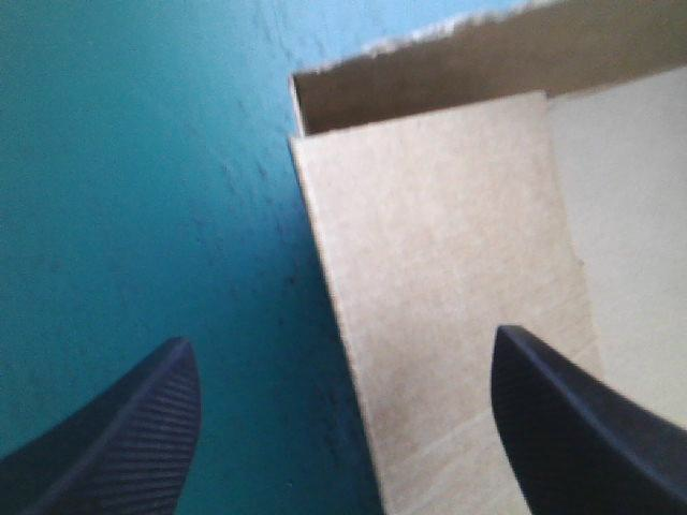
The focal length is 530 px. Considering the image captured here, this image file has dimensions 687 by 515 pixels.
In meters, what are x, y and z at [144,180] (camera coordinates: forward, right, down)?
(0.242, -0.089, -0.023)

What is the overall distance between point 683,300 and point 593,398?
0.20 metres

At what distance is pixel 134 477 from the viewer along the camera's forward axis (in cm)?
8.6

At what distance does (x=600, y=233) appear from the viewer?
24.1 cm

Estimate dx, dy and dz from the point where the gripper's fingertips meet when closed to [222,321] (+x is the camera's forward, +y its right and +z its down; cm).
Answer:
(12.5, -5.5, 1.0)

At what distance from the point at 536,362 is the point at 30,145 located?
9.23 inches

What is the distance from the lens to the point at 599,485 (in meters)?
0.07

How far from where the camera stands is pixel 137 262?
24.4 cm

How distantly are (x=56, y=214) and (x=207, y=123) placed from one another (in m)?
0.08

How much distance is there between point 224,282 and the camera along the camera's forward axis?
244 mm

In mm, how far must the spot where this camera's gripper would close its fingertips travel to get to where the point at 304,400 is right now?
136

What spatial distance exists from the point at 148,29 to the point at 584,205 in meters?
0.21

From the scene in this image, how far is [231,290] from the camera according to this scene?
0.802 feet

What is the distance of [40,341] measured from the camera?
0.806 feet

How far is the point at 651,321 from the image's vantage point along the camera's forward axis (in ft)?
0.80

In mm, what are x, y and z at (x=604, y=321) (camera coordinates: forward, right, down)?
(243, 120, 41)

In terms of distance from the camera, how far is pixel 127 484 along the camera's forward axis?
0.273ft

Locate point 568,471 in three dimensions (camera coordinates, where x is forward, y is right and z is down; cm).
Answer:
(8.6, 3.6, 3.8)

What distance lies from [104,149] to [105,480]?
0.20 metres

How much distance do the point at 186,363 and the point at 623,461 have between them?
7.9cm

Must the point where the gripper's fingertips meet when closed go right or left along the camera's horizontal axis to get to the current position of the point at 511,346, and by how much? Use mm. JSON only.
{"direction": "right", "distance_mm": 33}

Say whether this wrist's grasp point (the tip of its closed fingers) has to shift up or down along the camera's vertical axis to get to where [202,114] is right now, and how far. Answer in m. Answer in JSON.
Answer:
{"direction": "up", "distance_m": 0.084}
